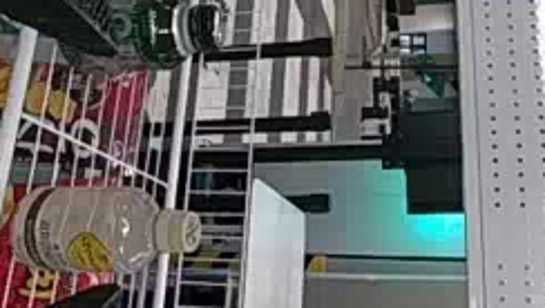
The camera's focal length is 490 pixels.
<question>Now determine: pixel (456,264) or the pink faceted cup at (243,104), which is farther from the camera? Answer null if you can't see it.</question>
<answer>null</answer>
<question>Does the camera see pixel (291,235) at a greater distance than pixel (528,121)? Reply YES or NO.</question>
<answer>YES</answer>
